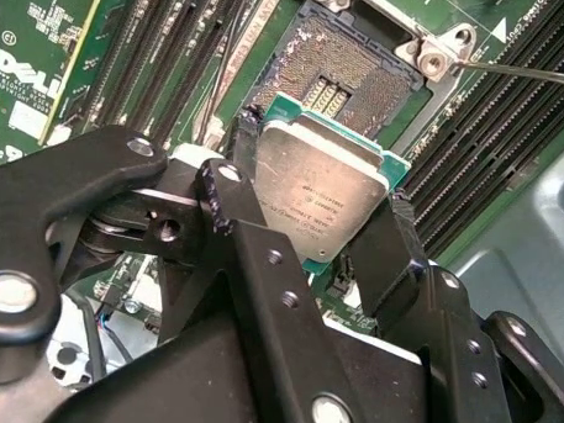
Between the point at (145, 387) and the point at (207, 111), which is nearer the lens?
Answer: the point at (145, 387)
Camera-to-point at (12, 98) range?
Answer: around 18.8 cm
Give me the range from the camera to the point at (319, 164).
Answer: around 14.1 cm
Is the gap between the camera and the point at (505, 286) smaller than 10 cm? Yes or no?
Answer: no
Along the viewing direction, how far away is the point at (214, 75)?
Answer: around 17.8 cm
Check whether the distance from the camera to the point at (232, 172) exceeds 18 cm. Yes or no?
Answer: no
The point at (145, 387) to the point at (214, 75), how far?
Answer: around 13.8 cm
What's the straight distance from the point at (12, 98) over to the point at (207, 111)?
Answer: around 7.8 cm
